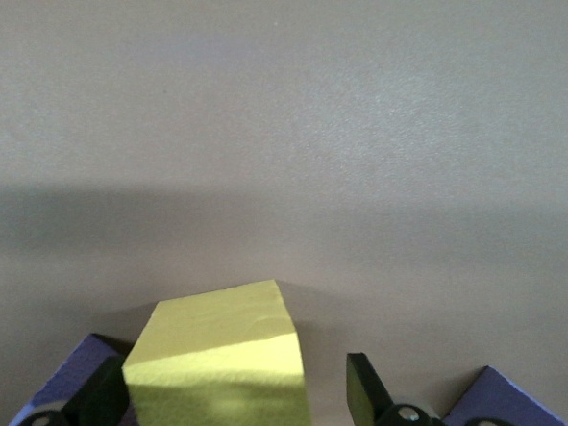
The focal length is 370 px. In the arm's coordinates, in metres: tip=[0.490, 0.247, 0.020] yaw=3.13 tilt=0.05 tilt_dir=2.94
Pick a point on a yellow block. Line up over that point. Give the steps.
Yellow block: pixel (214, 369)
Going straight down, the gripper lands at: (238, 360)
Error right in the picture ≈ -0.008 m
Error up in the picture ≈ 0.015 m (measured parallel to the ground, though from here the point appears below the landing spot)
Picture right, in the arm's axes = (cos(yaw), sin(yaw)) = (cos(3.13), sin(3.13)) = (-1.000, 0.012)
Picture up, in the arm's axes = (-sin(yaw), cos(yaw)) = (-0.012, -1.000)
Move = error right * picture right + error up * picture up = -0.008 * (-1.000, 0.012) + 0.015 * (-0.012, -1.000) = (0.008, -0.015) m
Goal = tip + move = (0.490, 0.247) + (0.008, -0.015) = (0.498, 0.232) m
Distance to move = sqrt(0.008^2 + (-0.015)^2) = 0.017 m
Lined up before the move (within 0.02 m)? 0.017 < 0.02, so yes
